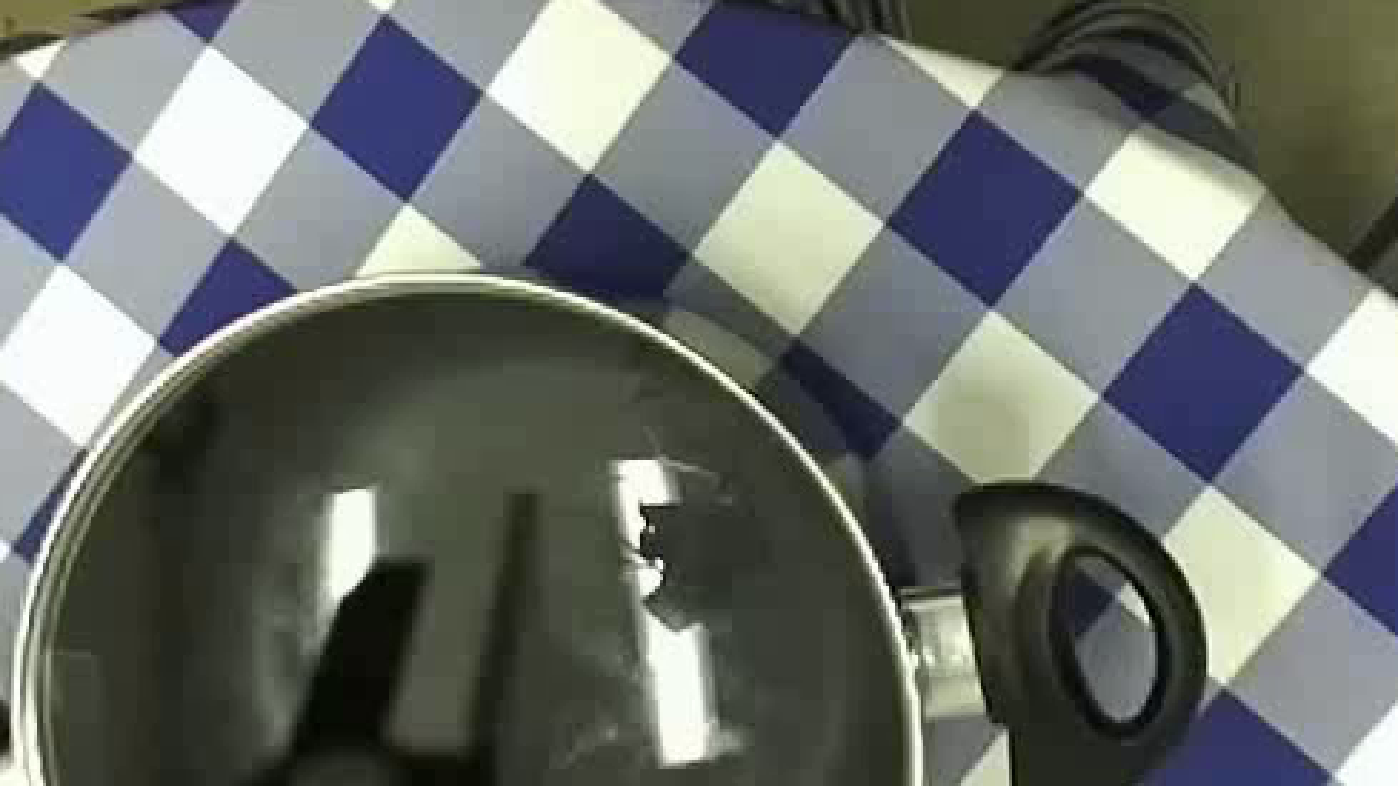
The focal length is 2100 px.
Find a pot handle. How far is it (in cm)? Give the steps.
Location: (1033, 530)
Edges: (976, 655), (1200, 608)
Size in the image = sqrt((1200 - 976)^2 + (655 - 608)^2) = 229 px
Real size ≈ 5.6 cm
Distance from the camera = focal length * real size / size in the image = 2100 * 5.6 / 229 = 51.4 cm
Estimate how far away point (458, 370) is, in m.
0.645
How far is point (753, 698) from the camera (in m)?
0.649
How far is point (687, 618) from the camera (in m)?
0.651
